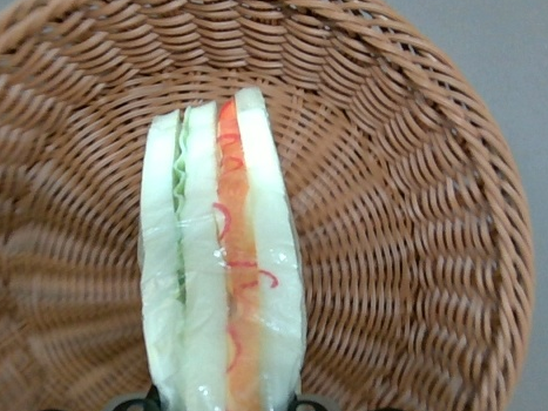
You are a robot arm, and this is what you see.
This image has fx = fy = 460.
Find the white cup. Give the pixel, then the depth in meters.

not in this picture

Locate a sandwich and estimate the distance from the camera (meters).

<224, 291>, 0.14 metres

